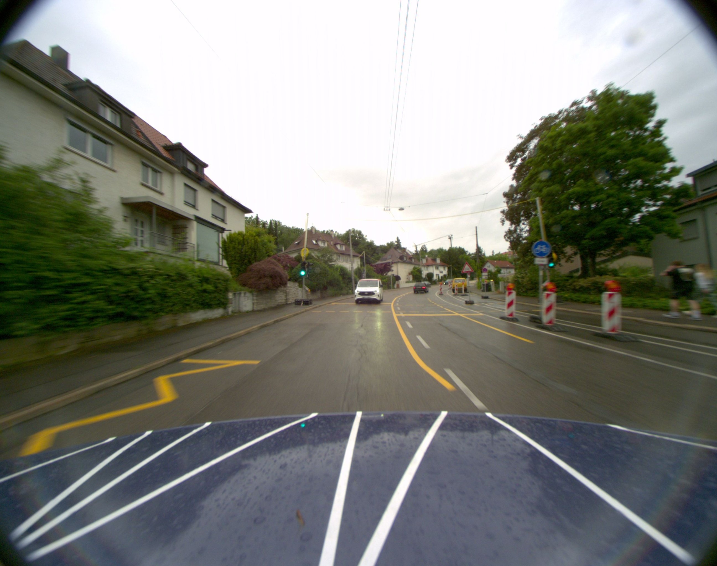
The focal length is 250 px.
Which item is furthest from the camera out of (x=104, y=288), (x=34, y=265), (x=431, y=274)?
(x=431, y=274)

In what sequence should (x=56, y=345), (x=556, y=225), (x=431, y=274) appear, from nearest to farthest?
(x=56, y=345), (x=556, y=225), (x=431, y=274)

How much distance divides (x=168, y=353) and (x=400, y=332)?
6.47 m

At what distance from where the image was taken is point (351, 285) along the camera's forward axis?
118 feet

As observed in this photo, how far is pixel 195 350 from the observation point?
603 cm

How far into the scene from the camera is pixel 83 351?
5681 mm

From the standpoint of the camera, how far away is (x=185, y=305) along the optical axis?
872 cm

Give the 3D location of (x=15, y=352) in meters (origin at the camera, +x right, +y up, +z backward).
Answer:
(-6.28, -1.21, -4.59)

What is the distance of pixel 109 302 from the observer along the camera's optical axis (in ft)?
20.2

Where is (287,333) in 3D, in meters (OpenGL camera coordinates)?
(-2.47, -1.66, -8.65)

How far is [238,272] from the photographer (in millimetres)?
14990

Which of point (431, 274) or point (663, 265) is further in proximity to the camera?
point (431, 274)

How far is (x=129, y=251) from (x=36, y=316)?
8.49 feet

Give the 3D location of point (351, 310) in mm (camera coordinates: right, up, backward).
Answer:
(-488, -1508, -15423)

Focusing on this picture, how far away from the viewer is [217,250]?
1651 cm

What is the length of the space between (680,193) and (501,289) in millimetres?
14519

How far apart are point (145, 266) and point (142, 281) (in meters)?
0.61

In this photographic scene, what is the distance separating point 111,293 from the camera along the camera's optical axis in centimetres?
605

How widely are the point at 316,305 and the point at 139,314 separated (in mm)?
11071

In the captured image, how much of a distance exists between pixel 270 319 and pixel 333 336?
159 inches

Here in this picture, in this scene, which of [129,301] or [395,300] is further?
[395,300]

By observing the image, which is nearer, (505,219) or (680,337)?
(680,337)

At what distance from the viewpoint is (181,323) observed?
864 cm
